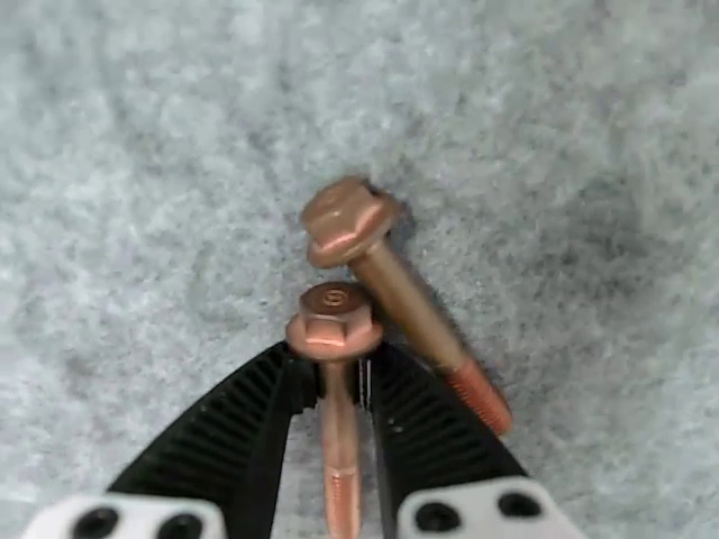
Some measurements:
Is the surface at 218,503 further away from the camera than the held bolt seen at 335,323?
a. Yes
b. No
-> b.
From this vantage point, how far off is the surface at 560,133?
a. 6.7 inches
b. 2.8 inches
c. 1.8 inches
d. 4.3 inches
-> d.
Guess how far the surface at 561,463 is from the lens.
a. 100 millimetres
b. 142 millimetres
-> b.
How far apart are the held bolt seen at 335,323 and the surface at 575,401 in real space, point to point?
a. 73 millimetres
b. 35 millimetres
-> a.
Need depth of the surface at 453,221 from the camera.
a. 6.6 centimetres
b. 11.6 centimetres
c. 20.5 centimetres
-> b.
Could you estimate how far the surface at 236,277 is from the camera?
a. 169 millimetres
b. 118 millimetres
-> b.
